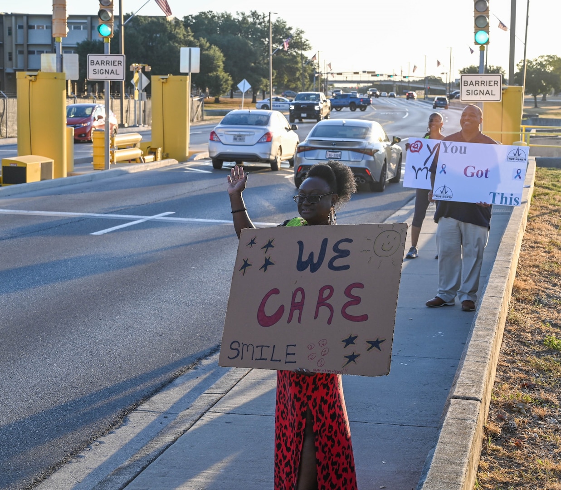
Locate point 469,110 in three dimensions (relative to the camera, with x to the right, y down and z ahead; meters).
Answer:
(1.73, -1.23, 7.20)

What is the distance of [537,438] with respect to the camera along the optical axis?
4.39 meters

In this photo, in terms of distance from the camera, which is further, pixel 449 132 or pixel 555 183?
pixel 449 132

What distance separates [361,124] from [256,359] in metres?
14.8

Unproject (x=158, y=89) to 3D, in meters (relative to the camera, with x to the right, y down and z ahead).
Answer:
(-3.67, -4.70, 23.70)

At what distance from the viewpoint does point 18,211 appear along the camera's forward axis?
13570mm

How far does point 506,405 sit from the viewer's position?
486 cm

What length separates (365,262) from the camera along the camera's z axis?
10.5 feet

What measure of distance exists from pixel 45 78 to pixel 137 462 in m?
14.9

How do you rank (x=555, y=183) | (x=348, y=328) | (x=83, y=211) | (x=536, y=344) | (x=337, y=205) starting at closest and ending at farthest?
(x=348, y=328) < (x=337, y=205) < (x=536, y=344) < (x=83, y=211) < (x=555, y=183)

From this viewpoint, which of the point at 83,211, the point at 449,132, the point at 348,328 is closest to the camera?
the point at 348,328

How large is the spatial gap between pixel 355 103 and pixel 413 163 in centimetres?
6795

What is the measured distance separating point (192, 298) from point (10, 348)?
220 centimetres

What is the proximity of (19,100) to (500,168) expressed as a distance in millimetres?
13495

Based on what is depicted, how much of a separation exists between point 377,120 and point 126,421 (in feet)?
183

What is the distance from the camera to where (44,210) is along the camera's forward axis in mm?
13734

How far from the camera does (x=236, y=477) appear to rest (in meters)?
4.10

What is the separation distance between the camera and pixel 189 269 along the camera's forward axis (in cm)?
948

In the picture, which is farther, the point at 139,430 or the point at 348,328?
the point at 139,430

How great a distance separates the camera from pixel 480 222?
23.8 feet

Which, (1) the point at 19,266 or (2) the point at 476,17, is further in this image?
(2) the point at 476,17

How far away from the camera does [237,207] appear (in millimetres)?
3773

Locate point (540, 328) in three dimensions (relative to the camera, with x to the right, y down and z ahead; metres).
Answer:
(2.20, 0.71, 6.62)
